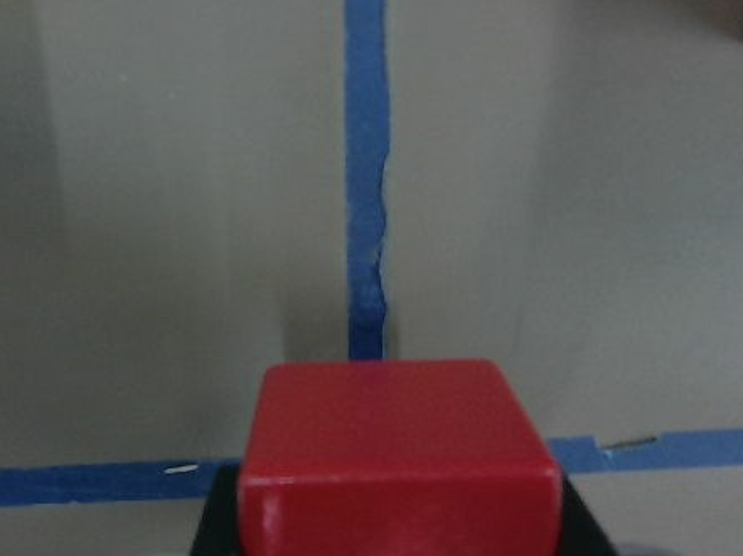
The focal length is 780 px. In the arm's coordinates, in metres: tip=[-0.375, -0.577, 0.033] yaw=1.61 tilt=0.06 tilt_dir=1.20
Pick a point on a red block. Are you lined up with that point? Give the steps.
Red block: at (400, 487)
Going straight down, the gripper lands at: (385, 505)
Offset right in the image ≈ -0.002 m
Offset up in the image ≈ 0.024 m
Image right, in the arm's axes = (cos(yaw), sin(yaw)) = (cos(1.61), sin(1.61)) = (-0.039, 0.999)
Image up, in the arm's axes = (-sin(yaw), cos(yaw)) = (-0.999, -0.039)
Move = offset right × image right + offset up × image up = -0.002 × (-0.039, 0.999) + 0.024 × (-0.999, -0.039) = (-0.024, -0.003) m
Target = tip + move = (-0.375, -0.577) + (-0.024, -0.003) = (-0.399, -0.580) m
Distance to move = √((-0.024)² + (-0.003)²) = 0.024 m
Lined up (within 0.02 m)? 0.024 ≥ 0.02, so no
